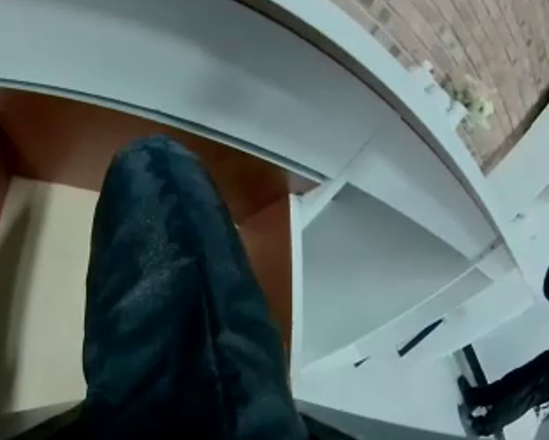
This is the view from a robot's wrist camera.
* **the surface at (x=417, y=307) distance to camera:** 66.3 cm.
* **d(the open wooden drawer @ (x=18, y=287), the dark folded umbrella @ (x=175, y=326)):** 21.8 cm.
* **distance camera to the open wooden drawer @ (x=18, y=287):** 16.6 cm.
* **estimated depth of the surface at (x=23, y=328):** 15.7 cm.
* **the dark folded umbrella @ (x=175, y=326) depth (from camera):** 8.4 cm.
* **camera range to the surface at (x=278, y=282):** 25.8 cm.
